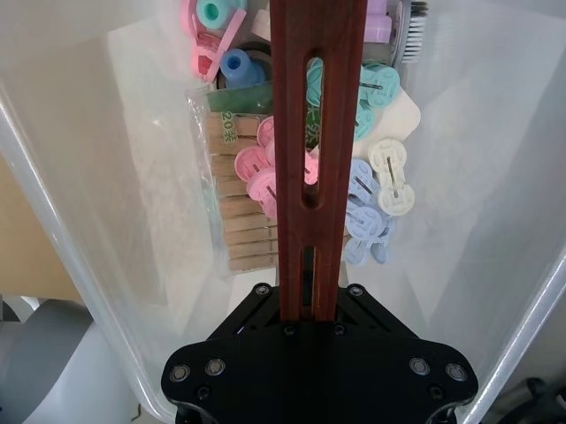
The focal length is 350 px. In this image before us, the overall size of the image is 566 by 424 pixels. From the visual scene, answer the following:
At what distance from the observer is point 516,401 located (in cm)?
131.7

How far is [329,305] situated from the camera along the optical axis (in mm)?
125

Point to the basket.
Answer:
[107, 169]

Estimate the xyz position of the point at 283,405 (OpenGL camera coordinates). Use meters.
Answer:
(0.001, -0.054, -0.098)

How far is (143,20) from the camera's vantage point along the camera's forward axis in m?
0.203

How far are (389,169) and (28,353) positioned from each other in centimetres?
51.0

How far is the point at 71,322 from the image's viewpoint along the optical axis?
1.604ft

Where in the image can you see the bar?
[318, 106]

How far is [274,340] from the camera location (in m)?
0.118

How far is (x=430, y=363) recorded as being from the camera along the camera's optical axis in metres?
0.110

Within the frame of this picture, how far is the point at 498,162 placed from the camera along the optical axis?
0.255m

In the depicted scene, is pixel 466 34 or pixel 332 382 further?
pixel 466 34

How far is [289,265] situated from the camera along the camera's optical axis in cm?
11.5

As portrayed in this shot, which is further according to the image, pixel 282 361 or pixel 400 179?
pixel 400 179

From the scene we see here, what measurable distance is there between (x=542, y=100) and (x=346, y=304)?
0.208 meters

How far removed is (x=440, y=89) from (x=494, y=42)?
38 mm

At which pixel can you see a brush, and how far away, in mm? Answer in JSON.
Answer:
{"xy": [413, 19], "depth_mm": 188}

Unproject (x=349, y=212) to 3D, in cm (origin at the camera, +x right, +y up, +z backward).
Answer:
(4.6, 0.0, -23.2)

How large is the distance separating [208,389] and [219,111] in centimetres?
15.3

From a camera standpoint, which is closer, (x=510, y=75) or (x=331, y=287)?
(x=331, y=287)
